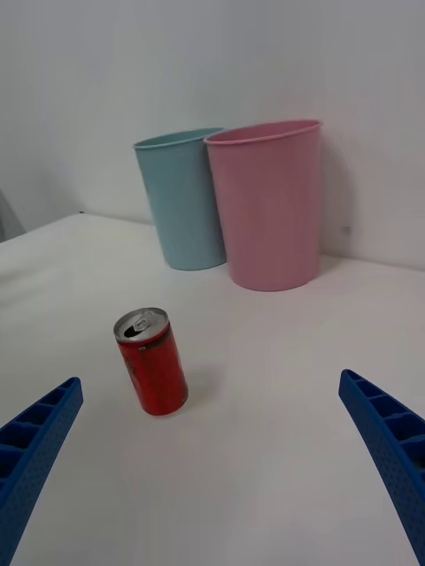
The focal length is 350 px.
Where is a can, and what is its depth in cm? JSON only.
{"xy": [152, 360], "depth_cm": 31.7}
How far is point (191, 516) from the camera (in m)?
0.265
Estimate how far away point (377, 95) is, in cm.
45.3
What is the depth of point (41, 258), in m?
0.821
